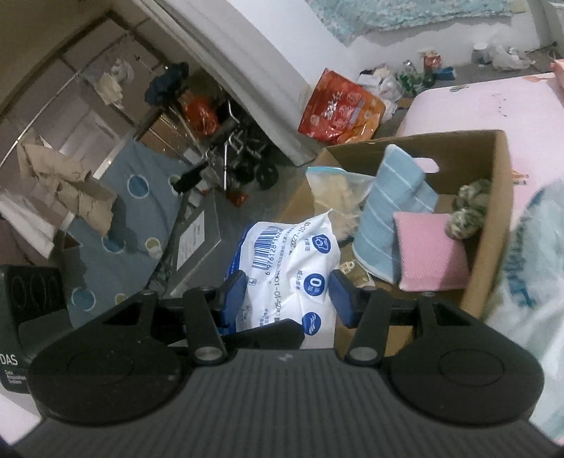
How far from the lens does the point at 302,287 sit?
0.437ft

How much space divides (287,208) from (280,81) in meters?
1.13

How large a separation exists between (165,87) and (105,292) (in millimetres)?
1709

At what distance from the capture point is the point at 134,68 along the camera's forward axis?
6.008 feet

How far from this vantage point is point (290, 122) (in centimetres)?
140.8

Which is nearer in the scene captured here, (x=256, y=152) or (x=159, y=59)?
(x=256, y=152)

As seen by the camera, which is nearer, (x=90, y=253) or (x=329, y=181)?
(x=329, y=181)

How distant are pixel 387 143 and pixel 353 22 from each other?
4.706ft

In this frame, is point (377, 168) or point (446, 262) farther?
point (377, 168)

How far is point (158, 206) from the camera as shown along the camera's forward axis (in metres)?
2.06

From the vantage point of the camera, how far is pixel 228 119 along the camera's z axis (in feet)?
5.40

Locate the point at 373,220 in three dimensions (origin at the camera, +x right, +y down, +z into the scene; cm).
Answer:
(11.9, 0.7, 34.5)

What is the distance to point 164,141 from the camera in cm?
208.1

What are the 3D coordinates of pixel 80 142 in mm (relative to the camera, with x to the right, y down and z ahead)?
(-1888, -676, 1829)

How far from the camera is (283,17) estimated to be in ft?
3.80

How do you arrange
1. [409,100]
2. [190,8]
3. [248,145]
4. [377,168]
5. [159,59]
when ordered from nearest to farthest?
[377,168] → [190,8] → [409,100] → [248,145] → [159,59]

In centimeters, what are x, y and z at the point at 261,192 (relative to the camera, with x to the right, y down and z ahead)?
(-16.3, -16.2, 181.1)

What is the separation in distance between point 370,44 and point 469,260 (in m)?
1.62

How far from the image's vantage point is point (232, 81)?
4.294 feet

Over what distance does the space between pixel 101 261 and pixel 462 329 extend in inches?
90.36

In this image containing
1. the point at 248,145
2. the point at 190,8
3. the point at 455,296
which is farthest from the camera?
the point at 248,145

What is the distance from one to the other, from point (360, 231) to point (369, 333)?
305 mm

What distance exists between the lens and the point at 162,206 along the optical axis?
207.0cm
